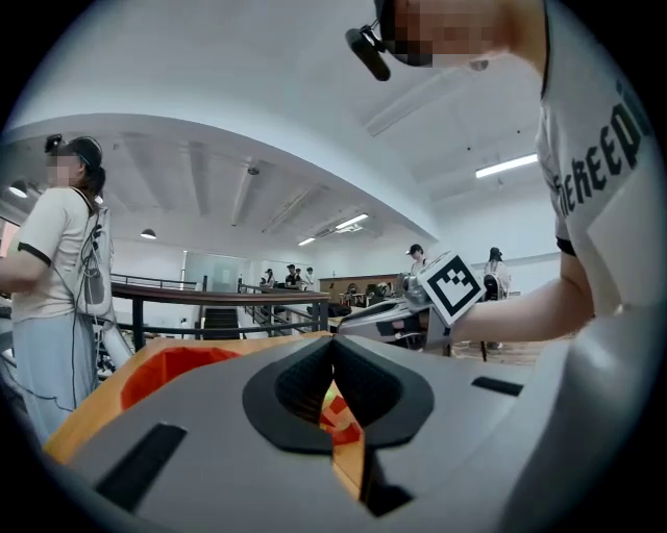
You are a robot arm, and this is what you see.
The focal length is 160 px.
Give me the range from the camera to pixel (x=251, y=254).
Maybe 5.66 metres.

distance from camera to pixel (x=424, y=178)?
Roughly 2.99 metres from the viewpoint.

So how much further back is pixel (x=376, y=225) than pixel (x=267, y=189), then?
By about 1.20 metres.

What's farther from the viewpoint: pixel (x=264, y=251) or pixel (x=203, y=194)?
Pixel (x=264, y=251), I'd say.

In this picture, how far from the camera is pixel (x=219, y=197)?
It's about 3.93 metres away.

